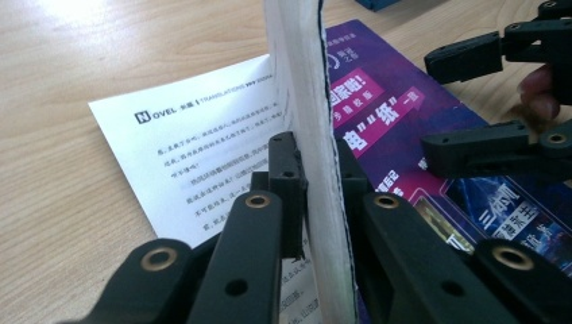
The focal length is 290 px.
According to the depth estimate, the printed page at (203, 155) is 0.14 metres from the camera.
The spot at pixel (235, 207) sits 0.07 metres from the camera.
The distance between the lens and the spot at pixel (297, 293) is 0.11 metres.
